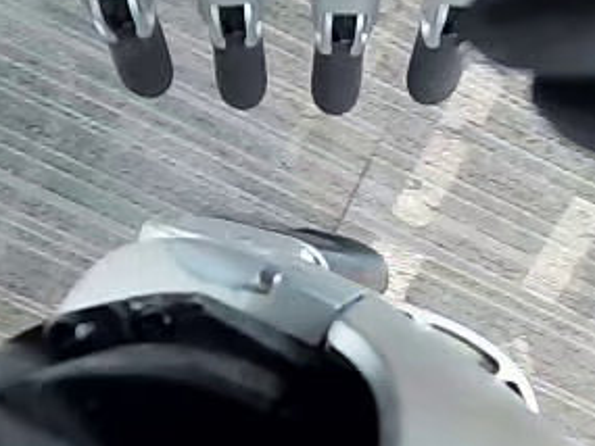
Q1. What's the depth of the spot at pixel (207, 296) in this frame? No need to be exact.
A1. 5 in

Q2. depth of the spot at pixel (381, 124)
No need to be exact.
A2. 25 in

Q3. From the spot at pixel (381, 124), how far is the spot at pixel (420, 61)? No need to be exact.
A3. 18 in

Q4. From where this photo was taken, how far away is the spot at pixel (389, 326)? No need to be exact.
A4. 5 in

Q5. What's the z-distance of the spot at pixel (36, 224) from the camera? No need to be exact.
A5. 26 in

Q6. From this vantage point, how far off is the spot at pixel (420, 61)? No need to be exact.
A6. 7 in

